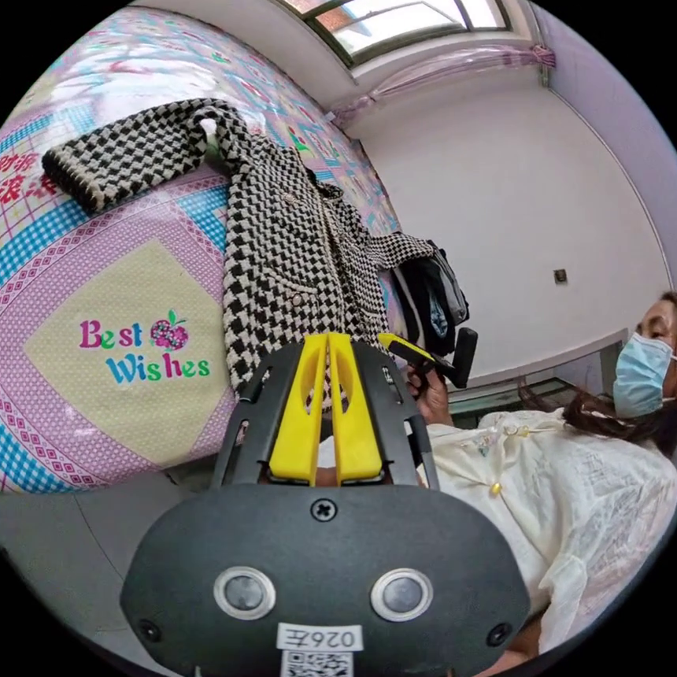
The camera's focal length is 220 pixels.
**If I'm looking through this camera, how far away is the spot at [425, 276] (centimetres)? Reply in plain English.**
The distance from the camera to the spot at [425, 276] is 80.4 cm.

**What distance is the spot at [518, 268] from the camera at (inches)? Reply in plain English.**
The camera is separated from the spot at [518, 268] by 40.4 in.

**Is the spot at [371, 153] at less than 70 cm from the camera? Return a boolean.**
False

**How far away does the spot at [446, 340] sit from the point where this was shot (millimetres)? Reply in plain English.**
In this image, the depth of the spot at [446, 340] is roughly 766 mm.

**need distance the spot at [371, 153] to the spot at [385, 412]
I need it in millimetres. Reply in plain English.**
The straight-line distance between the spot at [371, 153] and the spot at [385, 412] is 2076 mm.

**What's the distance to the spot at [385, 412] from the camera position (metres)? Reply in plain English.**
The distance between the lens and the spot at [385, 412] is 0.079 m.

